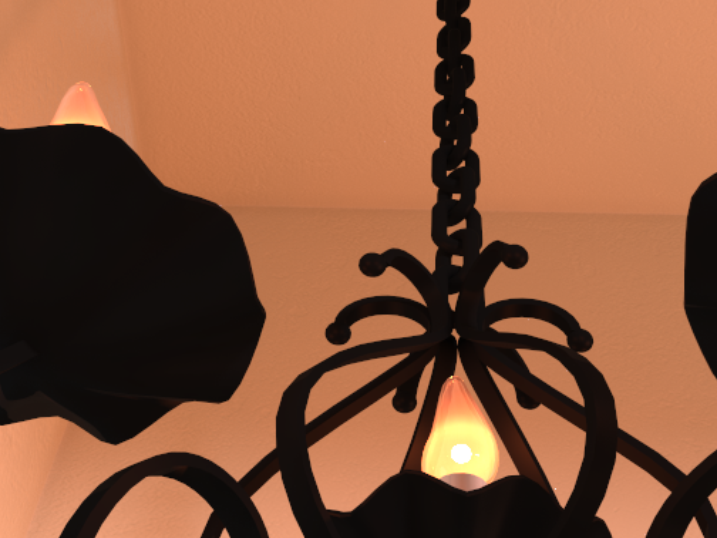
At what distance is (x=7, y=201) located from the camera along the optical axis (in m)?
0.38

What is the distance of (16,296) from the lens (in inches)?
15.0

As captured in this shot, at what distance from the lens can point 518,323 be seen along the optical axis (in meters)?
1.34

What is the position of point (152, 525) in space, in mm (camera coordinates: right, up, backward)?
(-178, -224, -1119)

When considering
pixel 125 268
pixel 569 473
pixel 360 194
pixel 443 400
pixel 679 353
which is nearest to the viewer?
pixel 125 268

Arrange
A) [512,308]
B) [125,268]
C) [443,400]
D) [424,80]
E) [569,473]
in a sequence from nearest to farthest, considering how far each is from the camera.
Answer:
1. [125,268]
2. [443,400]
3. [512,308]
4. [569,473]
5. [424,80]

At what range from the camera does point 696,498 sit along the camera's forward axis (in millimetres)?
411

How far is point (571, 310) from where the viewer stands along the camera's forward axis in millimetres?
1360

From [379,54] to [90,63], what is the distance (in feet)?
1.04

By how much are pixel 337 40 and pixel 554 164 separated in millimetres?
298

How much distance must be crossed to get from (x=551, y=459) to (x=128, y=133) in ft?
2.01

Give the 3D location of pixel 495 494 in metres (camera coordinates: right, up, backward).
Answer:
(0.05, -0.09, -0.49)

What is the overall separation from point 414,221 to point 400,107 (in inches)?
5.8

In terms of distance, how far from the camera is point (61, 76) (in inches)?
46.3

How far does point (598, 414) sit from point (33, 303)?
8.4 inches

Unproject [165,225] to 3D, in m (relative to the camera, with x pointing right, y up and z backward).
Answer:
(-0.06, 0.01, -0.38)

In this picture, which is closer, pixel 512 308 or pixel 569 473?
pixel 512 308

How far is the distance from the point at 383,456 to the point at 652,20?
22.1 inches

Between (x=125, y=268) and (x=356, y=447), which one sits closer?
(x=125, y=268)

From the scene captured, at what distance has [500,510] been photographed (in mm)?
499

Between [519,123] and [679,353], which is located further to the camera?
[519,123]

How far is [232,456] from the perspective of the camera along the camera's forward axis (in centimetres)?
119

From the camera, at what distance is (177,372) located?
1.33ft
